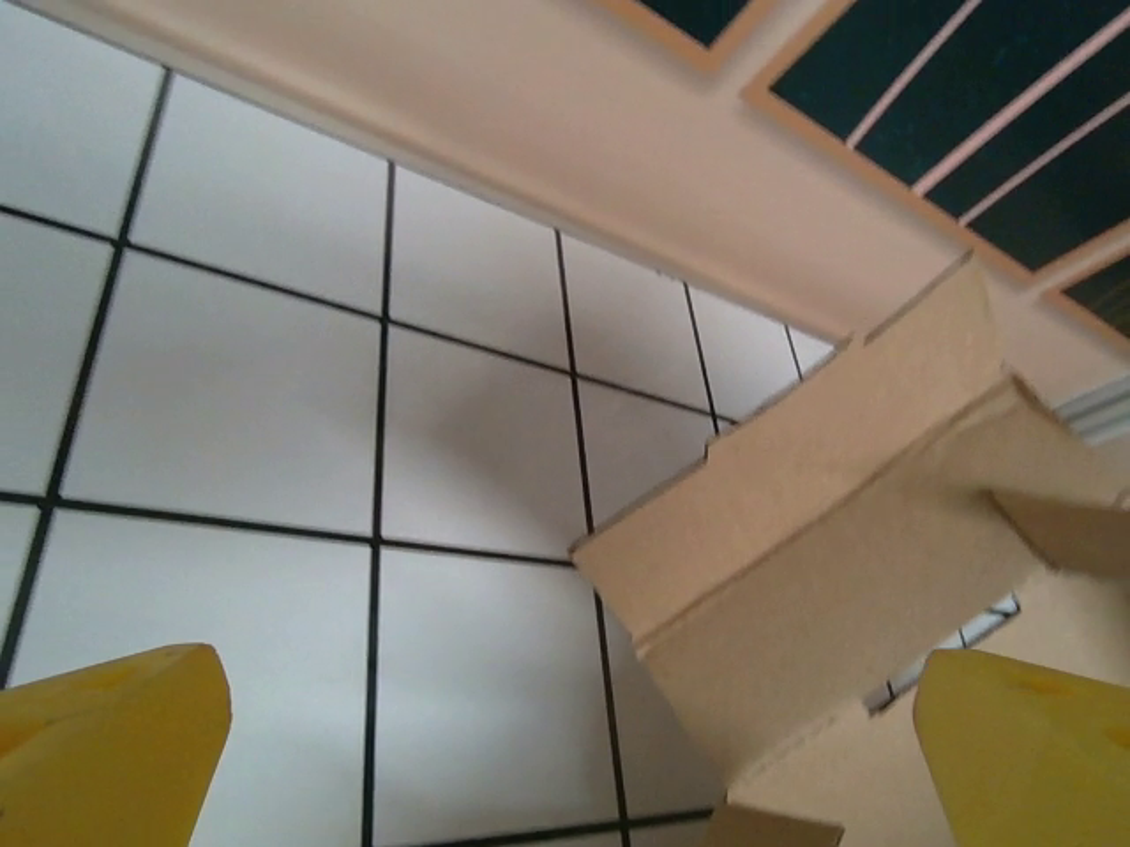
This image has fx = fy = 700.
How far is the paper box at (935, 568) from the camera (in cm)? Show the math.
Physical size ≈ 15.1 cm
Edge pixels: (694, 738), (1095, 456)
Size in pixels = √((1095 - 694)² + (738 - 456)²) = 490 px
Distance from the camera = focal length × physical size / size in pixels = 700 × 15.1 / 490 = 21.6 cm
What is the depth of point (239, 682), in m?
0.211
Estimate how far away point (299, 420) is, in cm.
25.9
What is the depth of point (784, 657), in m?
0.213
